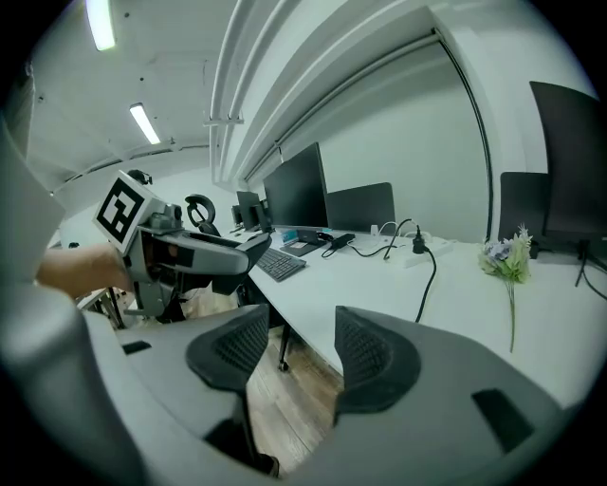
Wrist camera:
Operator: Is it the case that the spot at (x=238, y=114) is closer to the camera than the spot at (x=200, y=255)?
(A) No
(B) Yes
Robot: A
Operator: From the camera's viewpoint, is the spot at (x=229, y=207) closer in than the spot at (x=364, y=255)?
(A) Yes
(B) No
Robot: B
Operator: Depth estimate for the spot at (x=187, y=271), please.
(A) 20 cm
(B) 12 cm
(C) 32 cm
(D) 7 cm
Robot: B
Operator: Which sits in front relative to the camera, the spot at (x=260, y=170) or the spot at (x=197, y=155)?
(A) the spot at (x=197, y=155)
(B) the spot at (x=260, y=170)
Robot: B
